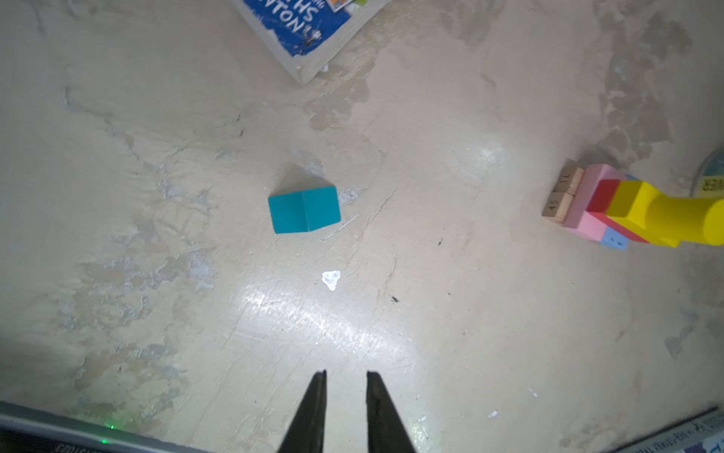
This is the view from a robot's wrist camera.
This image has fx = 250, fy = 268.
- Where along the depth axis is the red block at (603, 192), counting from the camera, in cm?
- 21.7 cm.
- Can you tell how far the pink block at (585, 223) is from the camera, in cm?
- 22.6 cm.
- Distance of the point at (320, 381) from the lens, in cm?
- 8.3 cm.
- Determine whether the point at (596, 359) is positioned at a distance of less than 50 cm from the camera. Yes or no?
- Yes.
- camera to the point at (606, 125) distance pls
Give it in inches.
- 10.0 in.
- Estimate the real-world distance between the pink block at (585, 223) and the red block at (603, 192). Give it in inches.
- 1.1 in.
